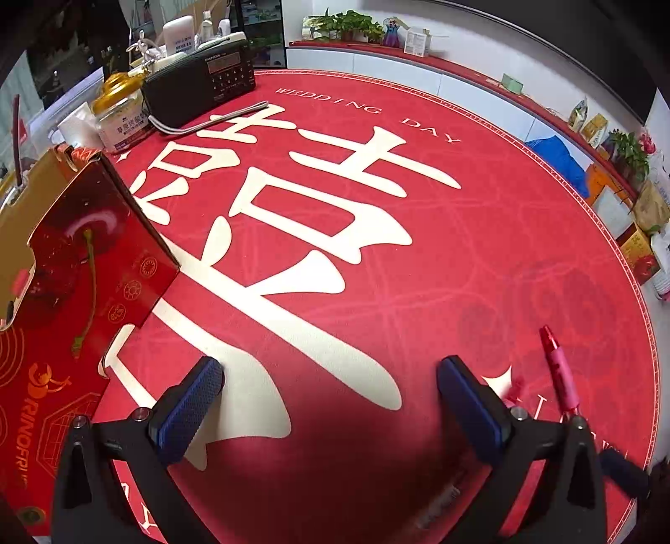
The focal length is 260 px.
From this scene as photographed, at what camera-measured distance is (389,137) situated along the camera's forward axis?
20.7 centimetres

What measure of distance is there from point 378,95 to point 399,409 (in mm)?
347

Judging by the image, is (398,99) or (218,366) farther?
(398,99)

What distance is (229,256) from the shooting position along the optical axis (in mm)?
143

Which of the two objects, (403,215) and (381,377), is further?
(403,215)

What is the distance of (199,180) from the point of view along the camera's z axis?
0.180 meters

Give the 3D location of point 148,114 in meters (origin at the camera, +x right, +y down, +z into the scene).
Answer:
(-0.213, -0.202, 0.196)

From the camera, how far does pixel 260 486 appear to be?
0.086 m

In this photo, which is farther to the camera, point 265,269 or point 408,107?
point 408,107

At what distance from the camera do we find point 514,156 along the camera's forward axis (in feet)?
0.696

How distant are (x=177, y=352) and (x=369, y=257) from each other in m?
0.118

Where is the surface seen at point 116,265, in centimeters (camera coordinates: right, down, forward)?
(-10.1, -1.0, 9.2)

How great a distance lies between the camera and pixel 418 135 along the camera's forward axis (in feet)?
0.695

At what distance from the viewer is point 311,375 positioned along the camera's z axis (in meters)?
0.112

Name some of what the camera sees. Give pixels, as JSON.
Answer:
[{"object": "gold lid", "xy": [117, 89]}, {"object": "black radio", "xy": [201, 80]}, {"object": "blue bag", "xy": [556, 161]}, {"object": "red cardboard box", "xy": [84, 268]}]

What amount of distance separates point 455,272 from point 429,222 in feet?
0.126

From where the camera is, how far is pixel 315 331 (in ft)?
0.401

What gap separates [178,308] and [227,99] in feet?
1.001
